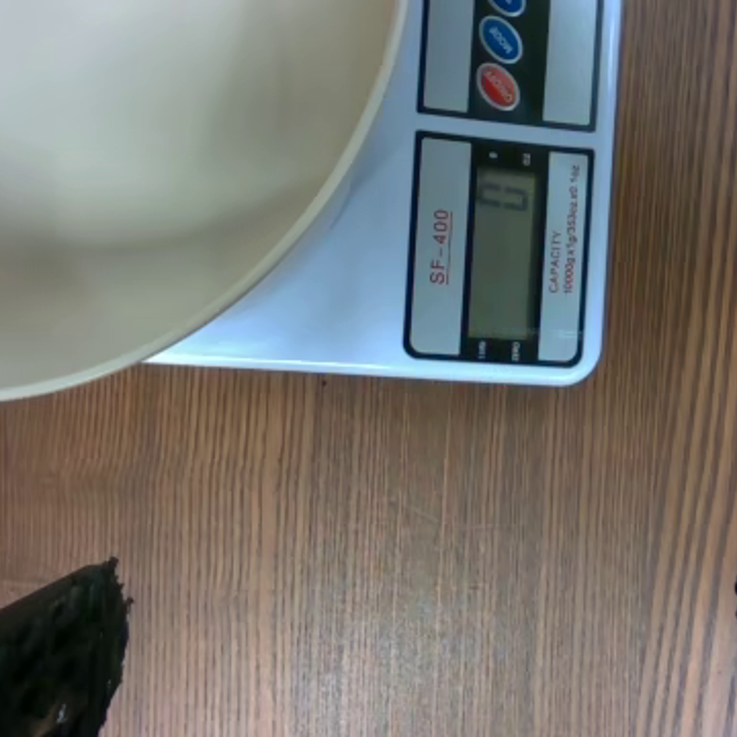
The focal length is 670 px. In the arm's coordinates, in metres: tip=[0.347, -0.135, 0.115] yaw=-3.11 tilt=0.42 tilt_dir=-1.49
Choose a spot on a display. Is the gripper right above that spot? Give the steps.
Display: pixel (500, 318)
Going straight down, the gripper lands at: (455, 459)
Gap right in the picture: about 0.013 m
Gap up in the picture: about 0.046 m
Picture right, in the arm's axes = (cos(yaw), sin(yaw)) = (cos(-3.11), sin(-3.11)) = (-1.000, -0.032)
Picture up, in the arm's axes = (-sin(yaw), cos(yaw)) = (0.032, -1.000)
Move = gap right * picture right + gap up * picture up = 0.013 * (-1.000, -0.032) + 0.046 * (0.032, -1.000) = (-0.012, -0.046) m
Target = tip + move = (0.347, -0.135) + (-0.012, -0.046) = (0.335, -0.181) m
Distance to move = sqrt((-0.012)^2 + (-0.046)^2) = 0.048 m
Lined up (within 0.02 m)? 0.048 >= 0.02, so no
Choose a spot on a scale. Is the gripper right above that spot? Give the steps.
Scale: pixel (441, 285)
Going straight down, the gripper lands at: (455, 459)
Gap right in the picture: about -0.005 m
Gap up in the picture: about 0.055 m
Picture right, in the arm's axes = (cos(yaw), sin(yaw)) = (cos(-3.11), sin(-3.11)) = (-1.000, -0.032)
Picture up, in the arm's axes = (-sin(yaw), cos(yaw)) = (0.032, -1.000)
Move = gap right * picture right + gap up * picture up = -0.005 * (-1.000, -0.032) + 0.055 * (0.032, -1.000) = (0.007, -0.055) m
Target = tip + move = (0.347, -0.135) + (0.007, -0.055) = (0.354, -0.190) m
Distance to move = sqrt(0.007^2 + (-0.055)^2) = 0.055 m
Lined up (within 0.02 m)? 0.055 >= 0.02, so no
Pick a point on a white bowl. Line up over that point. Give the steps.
White bowl: pixel (72, 156)
Going straight down, the gripper lands at: (455, 459)
Gap right in the picture: about -0.104 m
Gap up in the picture: about 0.087 m
Picture right, in the arm's axes = (cos(yaw), sin(yaw)) = (cos(-3.11), sin(-3.11)) = (-1.000, -0.032)
Picture up, in the arm's axes = (-sin(yaw), cos(yaw)) = (0.032, -1.000)
Move = gap right * picture right + gap up * picture up = -0.104 * (-1.000, -0.032) + 0.087 * (0.032, -1.000) = (0.107, -0.084) m
Target = tip + move = (0.347, -0.135) + (0.107, -0.084) = (0.454, -0.219) m
Distance to move = sqrt(0.107^2 + (-0.084)^2) = 0.136 m
Lined up already (within 0.02 m)? 0.136 >= 0.02, so no
